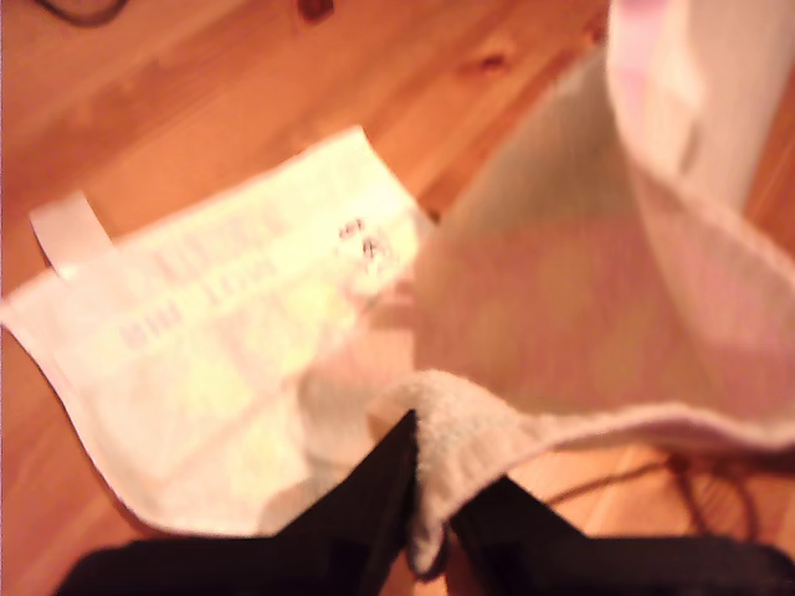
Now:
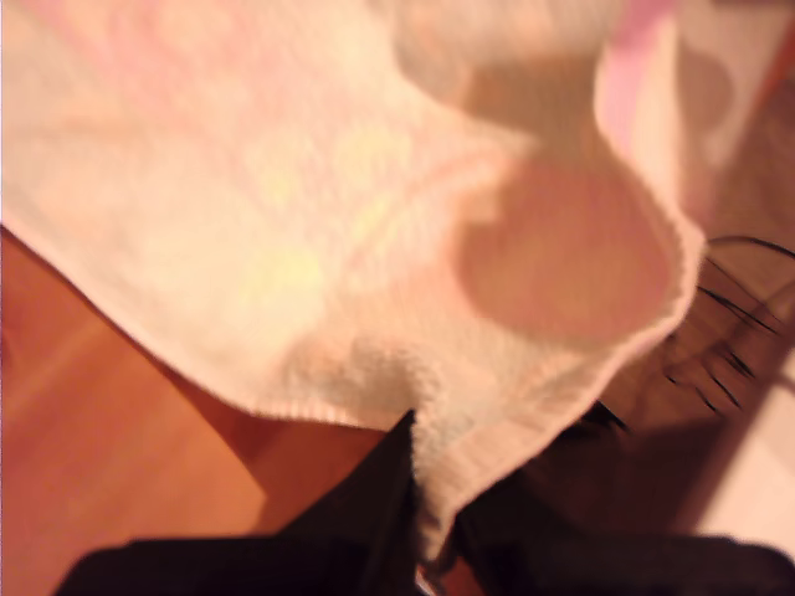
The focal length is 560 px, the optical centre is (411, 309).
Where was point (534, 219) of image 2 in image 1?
out of view
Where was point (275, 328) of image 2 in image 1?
out of view
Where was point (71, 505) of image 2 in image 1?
out of view
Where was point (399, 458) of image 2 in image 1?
on the gripper
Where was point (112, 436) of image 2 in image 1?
out of view
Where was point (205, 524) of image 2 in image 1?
out of view
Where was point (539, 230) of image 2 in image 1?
out of view
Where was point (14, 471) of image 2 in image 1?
out of view
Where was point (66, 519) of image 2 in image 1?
out of view
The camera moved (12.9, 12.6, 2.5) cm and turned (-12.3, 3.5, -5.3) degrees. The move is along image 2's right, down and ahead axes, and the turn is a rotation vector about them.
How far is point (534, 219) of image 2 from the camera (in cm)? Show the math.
In image 1: out of view, so can't triangulate
Estimated depth ≈ 26.5 cm
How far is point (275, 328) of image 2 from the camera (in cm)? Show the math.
In image 1: out of view, so can't triangulate
Estimated depth ≈ 25.3 cm
